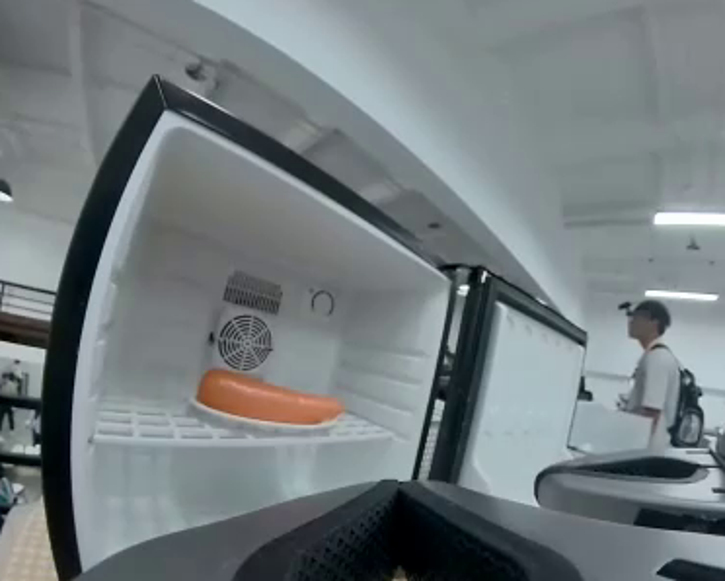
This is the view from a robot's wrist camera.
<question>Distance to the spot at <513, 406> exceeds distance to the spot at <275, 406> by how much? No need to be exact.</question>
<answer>115 mm</answer>
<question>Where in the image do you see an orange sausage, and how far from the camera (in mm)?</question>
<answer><269, 398>, 303 mm</answer>
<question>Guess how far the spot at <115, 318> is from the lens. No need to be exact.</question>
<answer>305 mm</answer>
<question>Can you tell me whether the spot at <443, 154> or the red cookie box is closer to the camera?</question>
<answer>I don't see the red cookie box anywhere in the frame.</answer>
